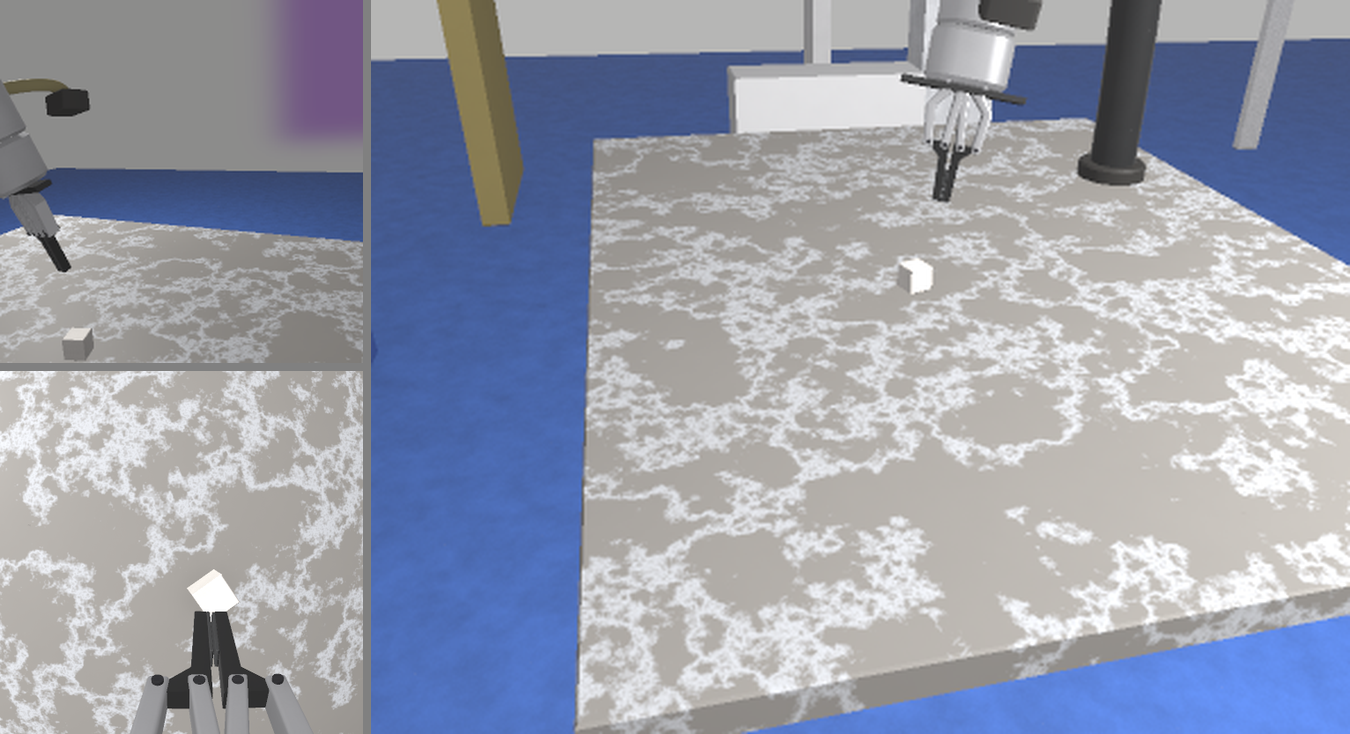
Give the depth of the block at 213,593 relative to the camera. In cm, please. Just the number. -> 24
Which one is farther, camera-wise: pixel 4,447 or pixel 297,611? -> pixel 297,611
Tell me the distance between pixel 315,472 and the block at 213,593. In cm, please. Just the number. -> 13
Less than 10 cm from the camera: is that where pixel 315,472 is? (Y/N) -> N
